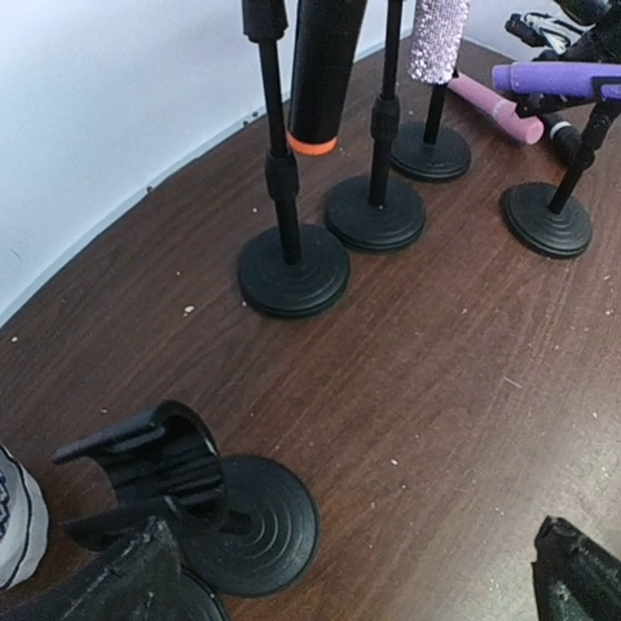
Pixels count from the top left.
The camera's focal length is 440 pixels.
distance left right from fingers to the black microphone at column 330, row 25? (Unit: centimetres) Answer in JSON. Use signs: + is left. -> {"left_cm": 1.4}
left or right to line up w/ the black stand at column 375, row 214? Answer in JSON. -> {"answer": "right"}
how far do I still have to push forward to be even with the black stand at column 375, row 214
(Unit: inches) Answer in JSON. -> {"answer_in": 15.3}
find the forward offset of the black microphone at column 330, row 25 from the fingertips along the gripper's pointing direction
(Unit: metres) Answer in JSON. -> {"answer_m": 0.166}
